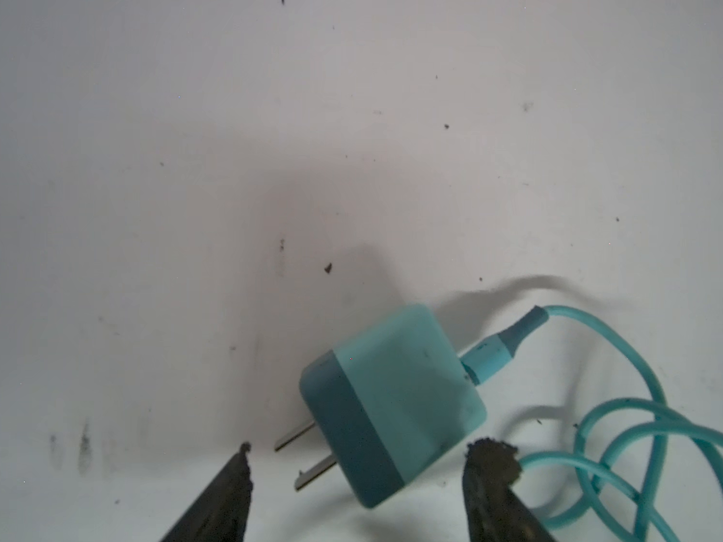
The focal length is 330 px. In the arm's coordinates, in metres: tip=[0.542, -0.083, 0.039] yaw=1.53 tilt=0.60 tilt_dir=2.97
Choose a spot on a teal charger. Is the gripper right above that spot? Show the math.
Teal charger: at (431, 410)
Spot straight below the gripper: (351, 470)
Gap right in the image ≈ 0.022 m
Gap up in the image ≈ 0.016 m
Image right, in the arm's axes = (cos(yaw), sin(yaw)) = (cos(1.53), sin(1.53)) = (0.041, 0.999)
Image up, in the arm's axes = (-sin(yaw), cos(yaw)) = (-0.999, 0.041)
Move = gap right × image right + gap up × image up = 0.022 × (0.041, 0.999) + 0.016 × (-0.999, 0.041) = (-0.015, 0.023) m
Target = tip + move = (0.542, -0.083) + (-0.015, 0.023) = (0.527, -0.060) m
Length of the move = √((-0.015)² + 0.023²) = 0.027 m
Lined up (within 0.02 m)? 0.027 ≥ 0.02, so no
